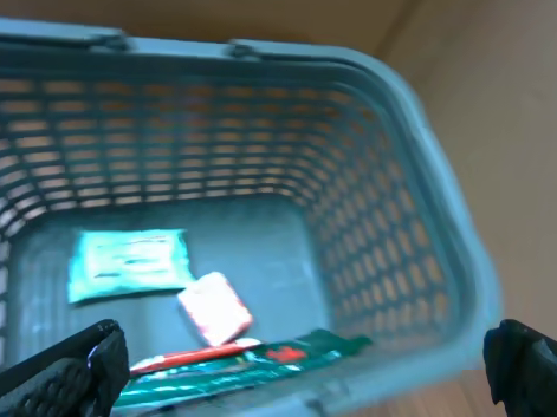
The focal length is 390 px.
The straight-line distance between the small red-and-white packet seen at x=214, y=308 and the green packet seen at x=128, y=264 is 10.9 centimetres.
The estimated width of the small red-and-white packet seen at x=214, y=308 is 5.8 centimetres.
The real width of the green packet seen at x=128, y=264 is roughly 7.3 centimetres.
